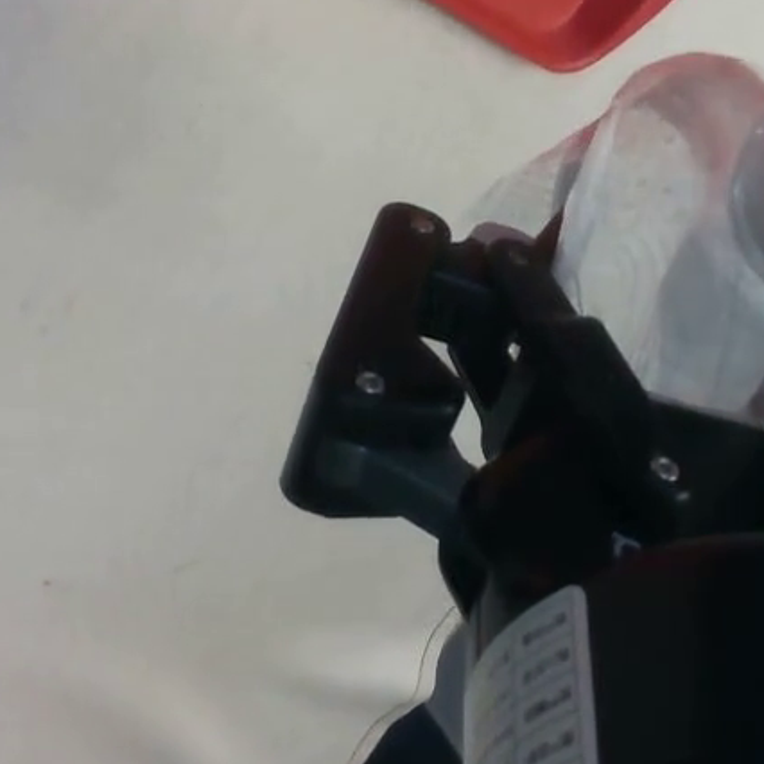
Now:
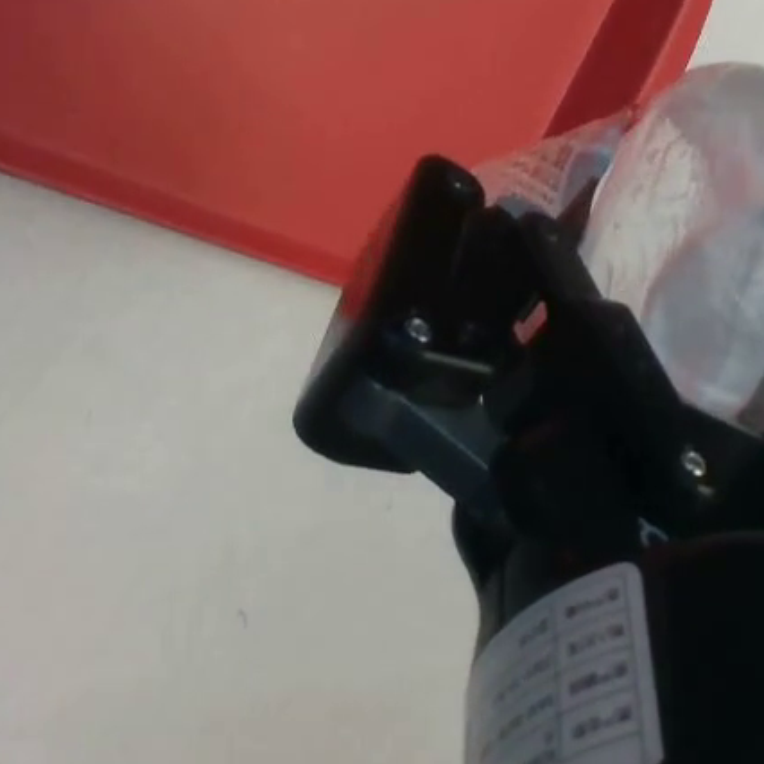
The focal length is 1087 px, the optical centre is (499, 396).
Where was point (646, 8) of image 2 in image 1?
out of view
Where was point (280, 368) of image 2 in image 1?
[376, 99]
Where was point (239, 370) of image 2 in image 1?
[337, 95]
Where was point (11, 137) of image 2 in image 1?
out of view
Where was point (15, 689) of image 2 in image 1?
[96, 407]
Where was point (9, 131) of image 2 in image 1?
out of view
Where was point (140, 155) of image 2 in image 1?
out of view
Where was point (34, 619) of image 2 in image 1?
[120, 337]
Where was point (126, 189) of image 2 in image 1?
out of view
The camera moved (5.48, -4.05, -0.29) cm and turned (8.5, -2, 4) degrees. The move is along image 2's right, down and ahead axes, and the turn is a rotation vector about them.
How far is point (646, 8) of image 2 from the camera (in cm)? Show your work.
Match in image 1: out of view, so can't triangulate
Estimated depth: about 48.4 cm
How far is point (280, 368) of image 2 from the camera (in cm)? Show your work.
Match in image 1: (376, 99)
Lens distortion: small
Corrected for the turn = (376, 99) rotated by (-8.5, 2, -4) degrees = (403, 275)
Disparity in x = 403 - 280 = 123 px
Pixels from centre = 403 - 499 = -96 px
Depth = (focal length * move right - pixels from centre * move ahead) / disparity = (1087 * 5.48 - (-96) * (-0.29)) / 123 = (5956.76 - 27.84) / 123 = 5928.92 / 123 = 48.2 cm
